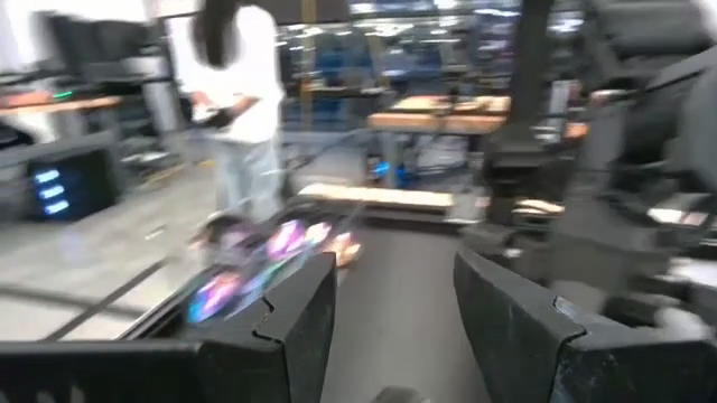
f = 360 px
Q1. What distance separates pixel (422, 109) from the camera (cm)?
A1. around 194.9 centimetres

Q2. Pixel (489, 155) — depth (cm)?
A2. around 54.1 centimetres

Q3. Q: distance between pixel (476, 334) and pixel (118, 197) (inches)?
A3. around 138.7 inches

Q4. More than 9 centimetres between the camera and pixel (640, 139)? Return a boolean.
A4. true

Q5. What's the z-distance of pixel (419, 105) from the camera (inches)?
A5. around 80.5 inches

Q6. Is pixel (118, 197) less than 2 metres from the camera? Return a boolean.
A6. false

